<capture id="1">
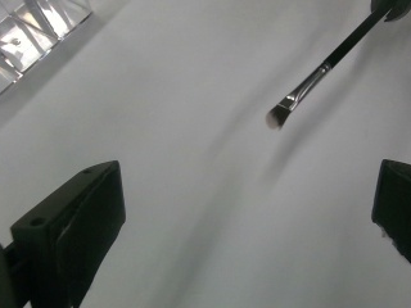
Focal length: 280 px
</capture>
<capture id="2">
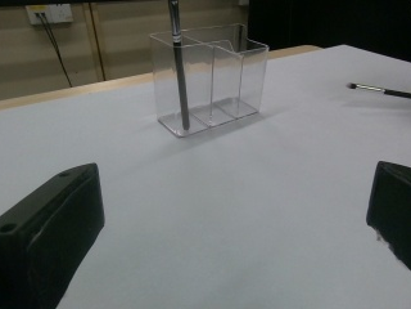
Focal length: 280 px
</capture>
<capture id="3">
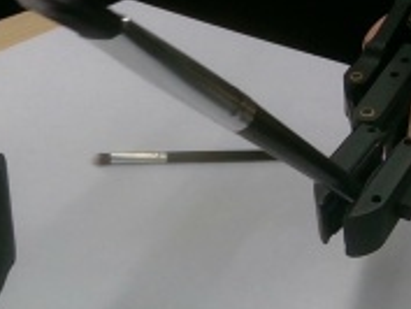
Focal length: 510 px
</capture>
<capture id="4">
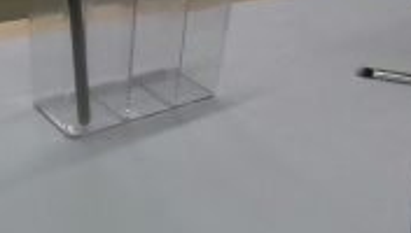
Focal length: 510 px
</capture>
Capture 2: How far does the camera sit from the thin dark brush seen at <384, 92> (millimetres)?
406 mm.
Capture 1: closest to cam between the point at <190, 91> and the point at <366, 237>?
The point at <366, 237>.
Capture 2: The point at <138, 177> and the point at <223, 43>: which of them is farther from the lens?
The point at <223, 43>.
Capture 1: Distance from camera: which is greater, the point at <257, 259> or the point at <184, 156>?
The point at <184, 156>.
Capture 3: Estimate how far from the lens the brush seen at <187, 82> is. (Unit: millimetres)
85 mm.
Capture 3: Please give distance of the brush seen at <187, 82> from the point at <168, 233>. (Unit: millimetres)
231 mm.
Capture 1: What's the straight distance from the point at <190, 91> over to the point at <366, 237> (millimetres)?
158 mm.
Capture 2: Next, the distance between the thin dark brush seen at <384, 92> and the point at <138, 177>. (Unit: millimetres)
376 mm.
